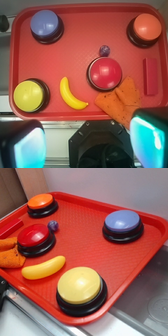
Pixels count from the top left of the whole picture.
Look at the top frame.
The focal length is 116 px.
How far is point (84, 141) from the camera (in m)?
0.243
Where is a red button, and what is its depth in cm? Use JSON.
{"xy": [105, 73], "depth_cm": 26.3}
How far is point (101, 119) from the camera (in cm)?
27.3
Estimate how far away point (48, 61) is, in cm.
29.3
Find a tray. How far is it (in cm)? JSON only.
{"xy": [81, 42], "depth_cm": 29.8}
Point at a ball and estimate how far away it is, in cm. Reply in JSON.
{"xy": [104, 50], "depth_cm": 27.1}
